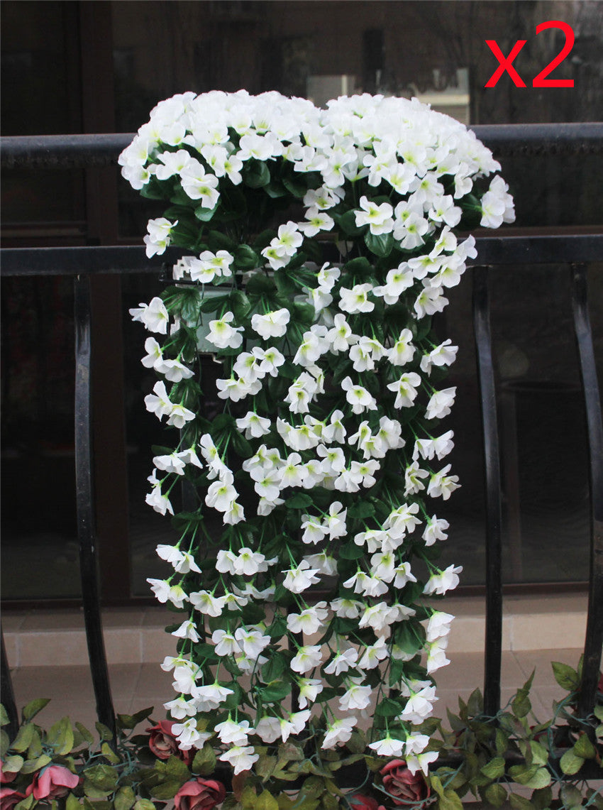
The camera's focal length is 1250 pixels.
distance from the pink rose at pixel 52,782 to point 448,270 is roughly 2.5 ft
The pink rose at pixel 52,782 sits 4.9 ft from the camera.
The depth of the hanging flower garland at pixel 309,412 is 4.6 ft.
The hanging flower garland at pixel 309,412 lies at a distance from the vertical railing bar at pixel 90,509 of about 1.0 ft.
